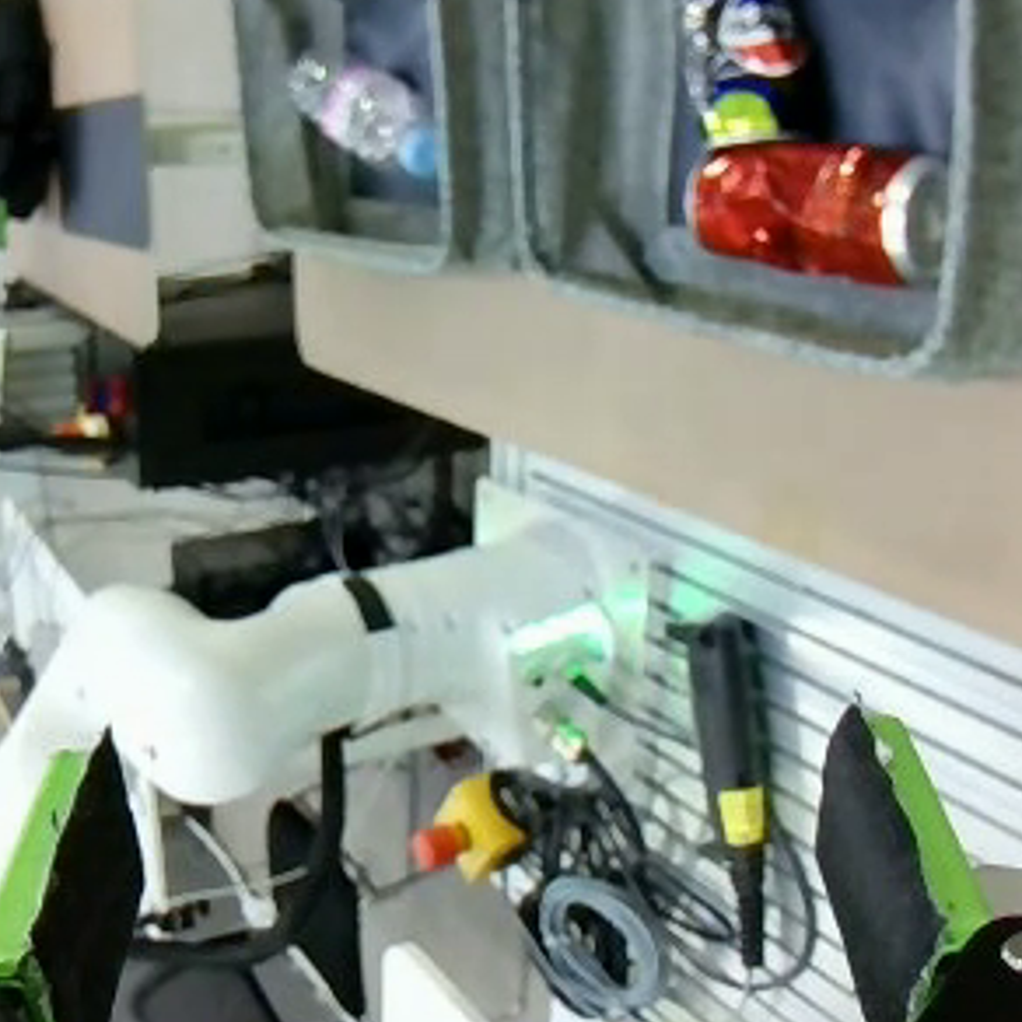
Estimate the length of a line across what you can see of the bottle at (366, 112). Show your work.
Physical size ≈ 5.7 cm
Opposite edges: (353, 152), (380, 73)
Apparent size = √((380 - 353)² + (152 - 73)²) = 83 px
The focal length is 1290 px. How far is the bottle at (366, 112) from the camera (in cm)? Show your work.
Distance from the camera = focal length × physical size / apparent size = 1290 × 5.7 / 83 = 88.6 cm
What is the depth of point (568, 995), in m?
1.043
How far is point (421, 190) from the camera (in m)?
0.883
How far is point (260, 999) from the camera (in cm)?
264.9
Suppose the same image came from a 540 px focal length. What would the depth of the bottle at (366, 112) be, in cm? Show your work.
Distance from the camera = focal length × physical size / apparent size = 540 × 5.7 / 83 = 37.1 cm
